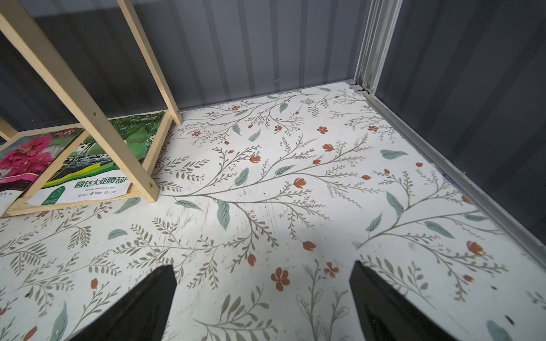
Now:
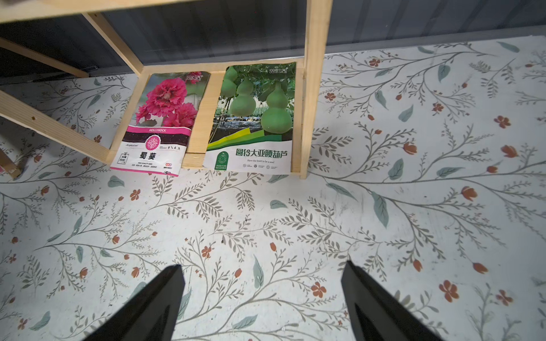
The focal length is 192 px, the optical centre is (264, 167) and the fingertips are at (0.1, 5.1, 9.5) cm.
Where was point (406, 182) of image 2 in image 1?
[249, 185]
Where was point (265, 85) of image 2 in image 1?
[130, 129]
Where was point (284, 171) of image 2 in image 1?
[122, 193]
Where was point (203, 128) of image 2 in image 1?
[52, 172]
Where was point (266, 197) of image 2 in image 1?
[106, 228]
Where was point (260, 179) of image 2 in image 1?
[107, 212]
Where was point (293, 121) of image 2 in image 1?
[147, 151]
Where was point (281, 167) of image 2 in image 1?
[121, 190]
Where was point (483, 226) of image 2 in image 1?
[311, 206]
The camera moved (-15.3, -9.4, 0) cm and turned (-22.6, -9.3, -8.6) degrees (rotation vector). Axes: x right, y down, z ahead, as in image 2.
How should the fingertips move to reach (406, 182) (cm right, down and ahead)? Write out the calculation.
Match in image 1: (249, 185)
Lens distortion: small
Without the rotation = (249, 185) rotated by (22.6, 9.3, 8.6) degrees = (284, 107)
Shift in x = 284 - 406 = -122 px
Pixels from centre = 284 - 264 = 20 px
Depth = (focal length * move right - pixels from centre * move ahead) / shift = (192 * (-15.3) - 20 * 0) / (-122) = (-2937.6 - 0) / (-122) = -2937.6 / (-122) = 24.1 cm
Right of the camera = (x - centre x) * depth / focal length = (406 - 264) * 24.1 / 192 = 17.8 cm
Down from the camera = (y - centre y) * depth / focal length = (182 - 167) * 24.1 / 192 = 1.9 cm
From the fingertips = (right, down, depth) - fingertips = (17.8, 1.9, 24.1) - (0.1, 5.1, 9.5) = (17.7, -3.2, 14.6) cm
Is that point where the fingertips would close? no
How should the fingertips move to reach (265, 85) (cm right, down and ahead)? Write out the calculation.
Match in image 1: (130, 129)
Lens distortion: small
Without the rotation = (130, 129) rotated by (22.6, 9.3, 8.6) degrees = (166, 27)
Shift in x = 166 - 265 = -99 px
Pixels from centre = 166 - 264 = -98 px
Depth = (focal length * move right - pixels from centre * move ahead) / shift = (192 * (-15.3) - (-98) * 0) / (-99) = (-2937.6 - 0) / (-99) = -2937.6 / (-99) = 29.7 cm
Right of the camera: about 0.2 cm
Down from the camera: about -11.9 cm
From the fingertips = (right, down, depth) - fingertips = (0.2, -11.9, 29.7) - (0.1, 5.1, 9.5) = (0.1, -17.0, 20.2) cm
Is that point where the fingertips would close? no
